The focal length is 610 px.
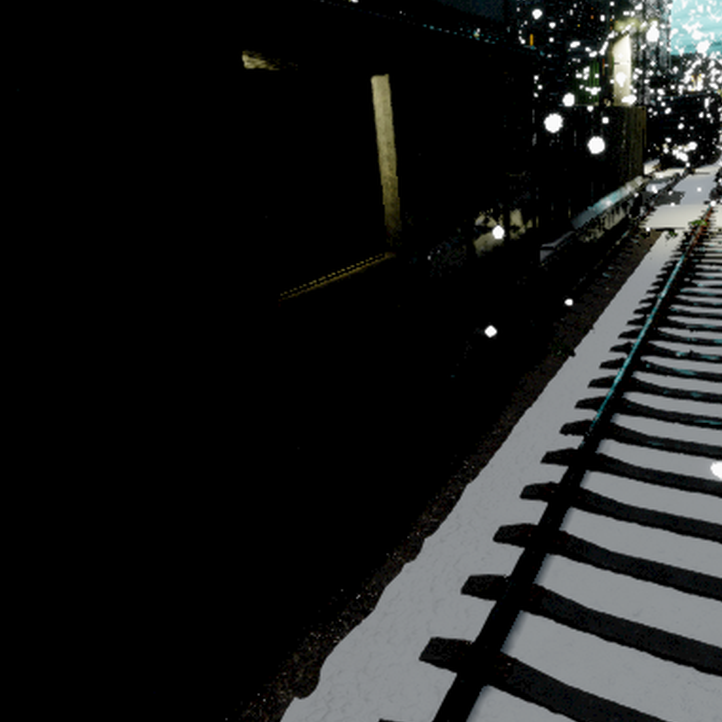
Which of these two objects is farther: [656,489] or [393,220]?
[393,220]

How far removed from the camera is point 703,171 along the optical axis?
35.7 m

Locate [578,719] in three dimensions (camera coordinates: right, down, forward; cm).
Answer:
(146, 231, 411)

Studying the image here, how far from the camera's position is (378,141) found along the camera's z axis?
35.3 feet

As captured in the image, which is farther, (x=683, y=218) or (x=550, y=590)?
(x=683, y=218)

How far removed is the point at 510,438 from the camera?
7.93 metres

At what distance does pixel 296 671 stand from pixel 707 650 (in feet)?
10.0

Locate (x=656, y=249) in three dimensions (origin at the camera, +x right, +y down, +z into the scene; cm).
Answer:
(901, -343, 1733)

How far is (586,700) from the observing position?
4215 millimetres

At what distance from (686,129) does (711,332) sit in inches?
1419

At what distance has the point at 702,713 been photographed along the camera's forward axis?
406 cm

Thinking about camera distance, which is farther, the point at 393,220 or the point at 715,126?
the point at 715,126

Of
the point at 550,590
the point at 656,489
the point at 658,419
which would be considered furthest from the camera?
the point at 658,419

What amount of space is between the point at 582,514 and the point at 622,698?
207 centimetres

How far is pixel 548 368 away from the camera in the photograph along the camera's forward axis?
987 centimetres

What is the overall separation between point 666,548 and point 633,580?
1.84 feet

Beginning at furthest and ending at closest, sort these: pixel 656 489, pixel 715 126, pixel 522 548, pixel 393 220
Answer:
pixel 715 126 > pixel 393 220 > pixel 656 489 > pixel 522 548

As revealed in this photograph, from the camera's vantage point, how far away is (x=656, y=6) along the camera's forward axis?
48964mm

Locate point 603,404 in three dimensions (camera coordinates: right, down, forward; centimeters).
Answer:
(315, 52, 760)

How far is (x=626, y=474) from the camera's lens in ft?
21.5

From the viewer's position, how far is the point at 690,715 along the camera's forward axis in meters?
4.06

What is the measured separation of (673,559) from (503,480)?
202cm

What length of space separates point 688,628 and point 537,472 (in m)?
2.42
